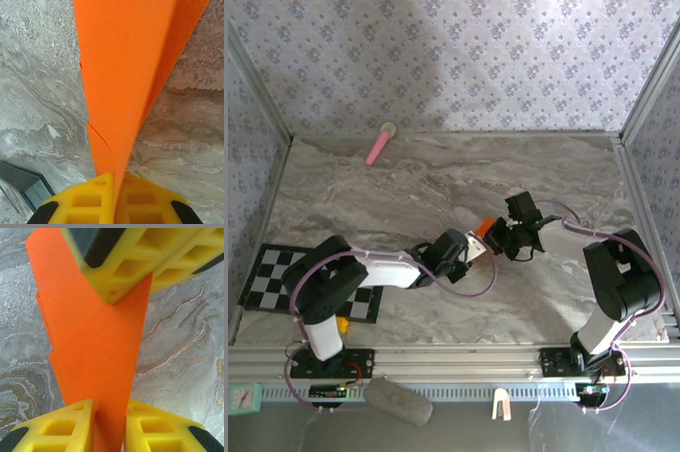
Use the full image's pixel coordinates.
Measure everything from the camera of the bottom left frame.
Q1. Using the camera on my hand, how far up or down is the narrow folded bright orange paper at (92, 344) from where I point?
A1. up: 30 mm

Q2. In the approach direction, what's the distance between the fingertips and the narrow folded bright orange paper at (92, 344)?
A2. 13 mm

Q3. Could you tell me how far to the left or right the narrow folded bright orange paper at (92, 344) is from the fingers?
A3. left: 7 mm

